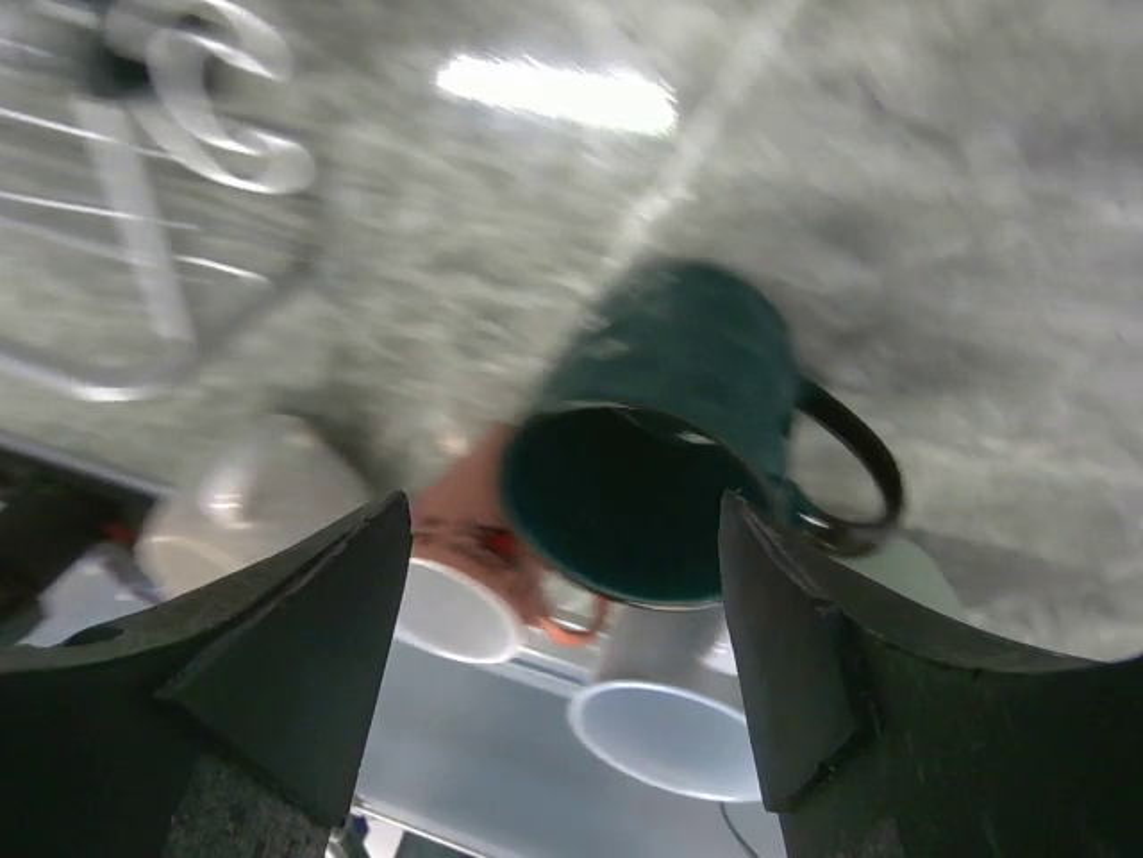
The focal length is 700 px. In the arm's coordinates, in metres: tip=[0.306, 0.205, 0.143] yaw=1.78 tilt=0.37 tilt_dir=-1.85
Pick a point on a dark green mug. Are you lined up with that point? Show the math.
Dark green mug: at (665, 410)
Spot straight below the gripper: (631, 370)
Error right in the image ≈ 0.013 m
Error up in the image ≈ -0.001 m
Image right, in the arm's axes = (cos(yaw), sin(yaw)) = (cos(1.78), sin(1.78)) = (-0.208, 0.978)
Image up, in the arm's axes = (-sin(yaw), cos(yaw)) = (-0.978, -0.208)
Move = error right * image right + error up * image up = 0.013 * (-0.208, 0.978) + (-0.001) * (-0.978, -0.208) = (-0.002, 0.013) m
Target = tip + move = (0.306, 0.205) + (-0.002, 0.013) = (0.304, 0.218) m
Distance to move = sqrt((-0.002)^2 + 0.013^2) = 0.013 m
Lined up (within 0.02 m)? 0.013 < 0.02, so yes
